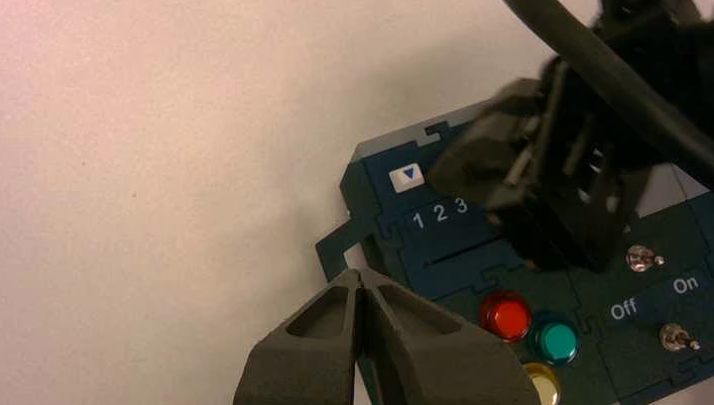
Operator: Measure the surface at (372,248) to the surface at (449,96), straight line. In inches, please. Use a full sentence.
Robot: A straight line from the surface at (372,248) to the surface at (449,96) would be 6.9 in long.
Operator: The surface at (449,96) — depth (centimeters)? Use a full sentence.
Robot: The surface at (449,96) is at a depth of 38.8 cm.
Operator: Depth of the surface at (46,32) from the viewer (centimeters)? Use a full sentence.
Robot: The surface at (46,32) is at a depth of 35.5 cm.
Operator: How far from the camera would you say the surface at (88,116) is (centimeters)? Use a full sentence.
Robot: The estimated depth of the surface at (88,116) from the camera is 34.8 cm.
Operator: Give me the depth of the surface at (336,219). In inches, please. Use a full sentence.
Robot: The surface at (336,219) has a depth from the camera of 14.2 in.
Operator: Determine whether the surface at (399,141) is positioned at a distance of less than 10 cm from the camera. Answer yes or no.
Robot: no
